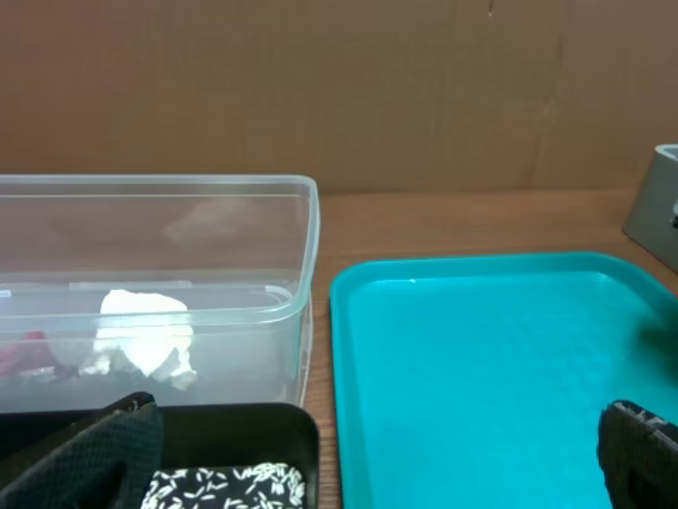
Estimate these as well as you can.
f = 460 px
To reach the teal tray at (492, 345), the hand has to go right.
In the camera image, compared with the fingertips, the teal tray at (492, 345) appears higher.
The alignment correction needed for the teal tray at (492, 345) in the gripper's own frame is 3.4 inches to the right and 5.9 inches down.
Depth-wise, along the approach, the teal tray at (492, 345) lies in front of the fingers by 8.8 inches.
